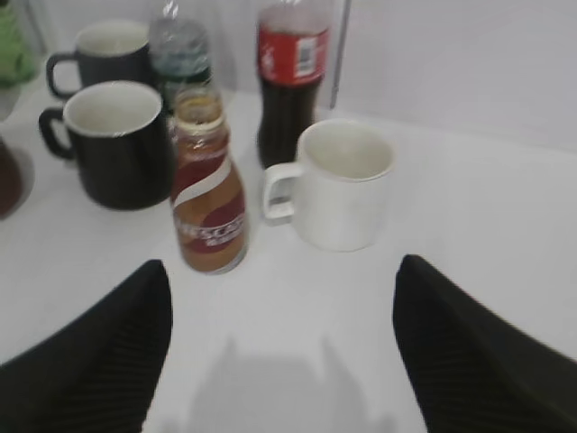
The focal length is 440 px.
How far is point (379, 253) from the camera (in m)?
0.362
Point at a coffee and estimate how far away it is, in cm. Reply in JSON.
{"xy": [207, 194], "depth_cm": 28.1}
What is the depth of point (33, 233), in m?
0.364
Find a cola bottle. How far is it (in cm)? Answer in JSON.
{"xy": [289, 77], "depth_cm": 35.3}
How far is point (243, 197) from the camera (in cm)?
31.1
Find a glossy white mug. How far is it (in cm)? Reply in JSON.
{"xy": [344, 185], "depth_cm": 31.4}
